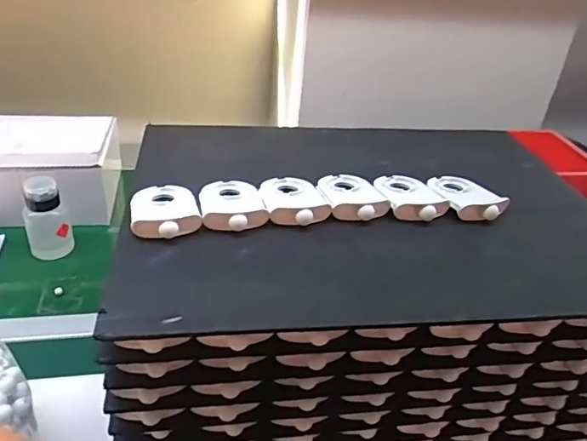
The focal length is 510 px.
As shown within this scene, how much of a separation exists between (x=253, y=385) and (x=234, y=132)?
364mm

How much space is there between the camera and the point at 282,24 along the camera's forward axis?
62.62 inches

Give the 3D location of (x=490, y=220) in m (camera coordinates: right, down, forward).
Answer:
(0.190, 0.000, 0.494)

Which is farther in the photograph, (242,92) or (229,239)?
(242,92)

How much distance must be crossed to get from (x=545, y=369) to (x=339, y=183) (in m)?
0.254

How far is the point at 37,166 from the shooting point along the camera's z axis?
77.3 cm

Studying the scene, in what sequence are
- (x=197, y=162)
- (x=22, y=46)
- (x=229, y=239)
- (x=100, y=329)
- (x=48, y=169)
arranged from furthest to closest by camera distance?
(x=22, y=46) > (x=48, y=169) > (x=197, y=162) > (x=229, y=239) > (x=100, y=329)

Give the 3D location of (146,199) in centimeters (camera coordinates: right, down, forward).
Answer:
(-13.9, -2.0, 48.4)

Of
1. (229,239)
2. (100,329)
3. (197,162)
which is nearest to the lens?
(100,329)

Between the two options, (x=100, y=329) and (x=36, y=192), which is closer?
(x=100, y=329)

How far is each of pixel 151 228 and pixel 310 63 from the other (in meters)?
1.783

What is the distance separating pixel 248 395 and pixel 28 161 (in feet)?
1.815

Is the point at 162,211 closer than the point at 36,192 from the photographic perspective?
Yes

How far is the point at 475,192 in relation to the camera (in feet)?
1.705

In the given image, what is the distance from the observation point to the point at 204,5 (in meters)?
1.656

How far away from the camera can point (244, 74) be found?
5.863 feet

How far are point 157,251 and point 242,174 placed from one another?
0.272 metres

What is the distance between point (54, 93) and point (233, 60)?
814 mm

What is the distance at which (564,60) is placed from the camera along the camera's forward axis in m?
1.306

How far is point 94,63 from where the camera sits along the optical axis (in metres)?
1.935

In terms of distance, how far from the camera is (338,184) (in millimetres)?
535

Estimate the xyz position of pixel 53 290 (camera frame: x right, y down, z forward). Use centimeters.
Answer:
(-34.0, 9.9, 72.6)

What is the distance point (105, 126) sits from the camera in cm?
90.5
